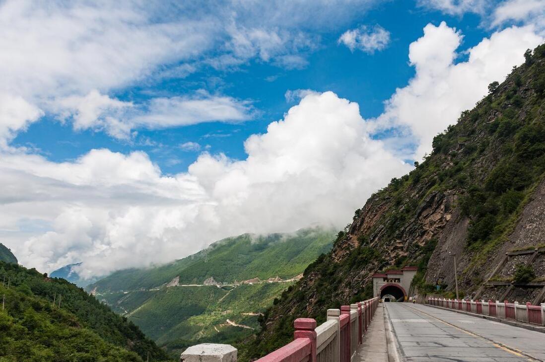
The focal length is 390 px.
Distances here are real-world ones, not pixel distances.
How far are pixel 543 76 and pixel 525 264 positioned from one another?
155 feet

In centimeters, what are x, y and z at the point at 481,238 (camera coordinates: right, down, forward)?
(2884, 795, 5362)

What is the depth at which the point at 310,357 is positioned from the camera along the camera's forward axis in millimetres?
5047

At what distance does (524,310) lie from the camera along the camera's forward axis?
22.0 metres

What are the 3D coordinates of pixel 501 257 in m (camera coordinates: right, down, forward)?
(24.33, 8.12, 41.22)

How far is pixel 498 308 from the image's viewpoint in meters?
26.1

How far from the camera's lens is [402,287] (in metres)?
77.0

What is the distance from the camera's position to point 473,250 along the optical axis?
2111 inches

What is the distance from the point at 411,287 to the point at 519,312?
184 feet

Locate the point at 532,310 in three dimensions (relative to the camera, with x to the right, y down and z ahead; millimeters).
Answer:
(14017, 6962, 20938)

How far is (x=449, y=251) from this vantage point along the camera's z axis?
2505 inches

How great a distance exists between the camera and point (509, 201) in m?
50.3

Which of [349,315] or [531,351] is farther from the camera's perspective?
[531,351]

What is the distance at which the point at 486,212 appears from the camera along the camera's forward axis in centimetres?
5534

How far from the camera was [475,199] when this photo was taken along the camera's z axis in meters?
60.6

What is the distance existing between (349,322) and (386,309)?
115 ft

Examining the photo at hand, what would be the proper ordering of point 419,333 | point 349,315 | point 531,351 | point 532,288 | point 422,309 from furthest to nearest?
point 422,309
point 532,288
point 419,333
point 531,351
point 349,315

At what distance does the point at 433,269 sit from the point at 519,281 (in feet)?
119

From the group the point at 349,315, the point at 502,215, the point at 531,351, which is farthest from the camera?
the point at 502,215

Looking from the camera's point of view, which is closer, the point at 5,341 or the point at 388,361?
the point at 388,361

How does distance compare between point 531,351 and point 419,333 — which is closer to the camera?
point 531,351

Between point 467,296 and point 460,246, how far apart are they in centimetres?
1720

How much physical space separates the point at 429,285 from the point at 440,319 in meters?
42.9
